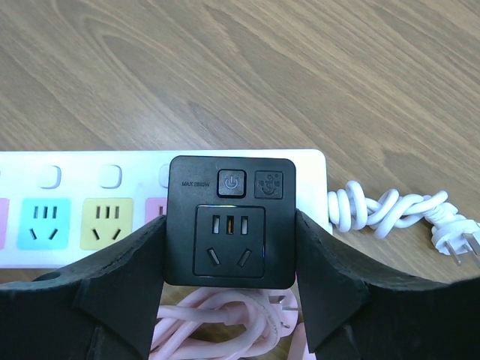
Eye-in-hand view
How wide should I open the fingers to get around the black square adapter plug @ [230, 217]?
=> 5.7 cm
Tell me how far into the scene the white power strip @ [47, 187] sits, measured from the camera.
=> 19.7 cm
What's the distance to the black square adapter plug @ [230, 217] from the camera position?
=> 13.2 cm
